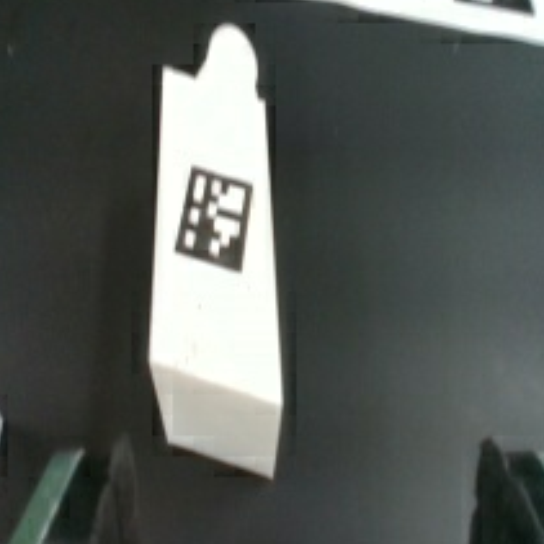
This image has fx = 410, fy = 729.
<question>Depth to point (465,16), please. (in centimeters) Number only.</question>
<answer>21.7</answer>
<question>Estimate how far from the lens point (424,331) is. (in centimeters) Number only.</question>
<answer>15.4</answer>
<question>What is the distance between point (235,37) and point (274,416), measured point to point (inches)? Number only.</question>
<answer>3.6</answer>
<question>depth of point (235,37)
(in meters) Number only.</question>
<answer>0.159</answer>
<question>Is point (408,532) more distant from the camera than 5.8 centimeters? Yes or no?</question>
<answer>yes</answer>
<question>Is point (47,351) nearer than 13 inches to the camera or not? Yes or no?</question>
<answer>yes</answer>
